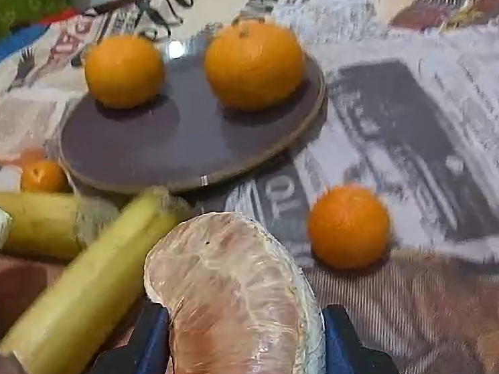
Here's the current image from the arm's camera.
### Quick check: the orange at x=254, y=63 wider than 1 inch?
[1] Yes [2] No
[1] Yes

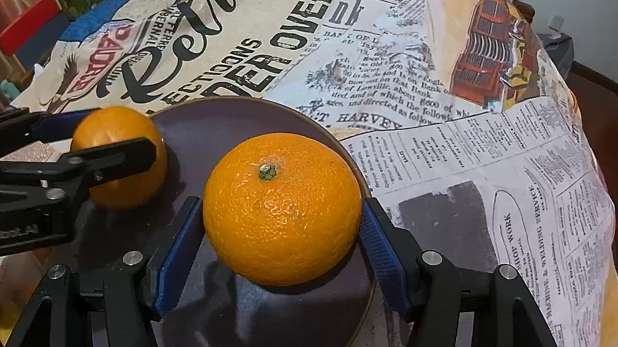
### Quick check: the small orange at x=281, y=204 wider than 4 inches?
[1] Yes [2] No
[2] No

